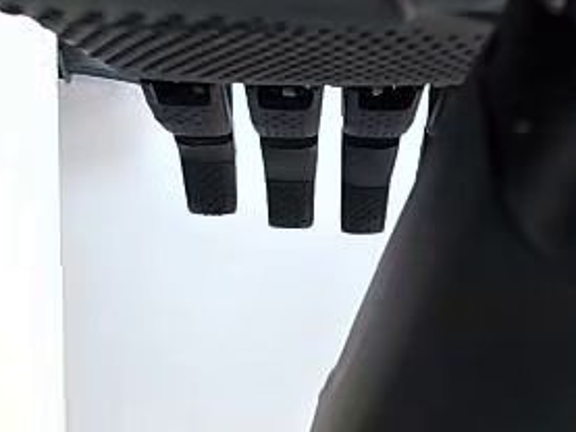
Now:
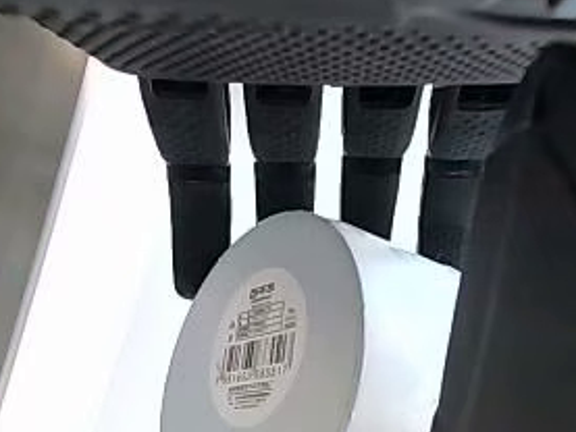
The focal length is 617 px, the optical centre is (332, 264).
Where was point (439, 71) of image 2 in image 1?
on the gripper
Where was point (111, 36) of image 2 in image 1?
on the gripper
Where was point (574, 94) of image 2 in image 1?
on the gripper
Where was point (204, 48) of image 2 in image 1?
on the gripper
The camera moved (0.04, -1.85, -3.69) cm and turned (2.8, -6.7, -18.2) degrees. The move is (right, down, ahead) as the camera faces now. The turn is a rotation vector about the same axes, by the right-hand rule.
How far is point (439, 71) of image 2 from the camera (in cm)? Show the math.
Match in image 1: it moves with the camera, so can't triangulate
Depth by eye ~ 9.3 cm
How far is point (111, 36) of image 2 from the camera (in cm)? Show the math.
Match in image 1: it moves with the camera, so can't triangulate
Depth by eye ~ 8.4 cm
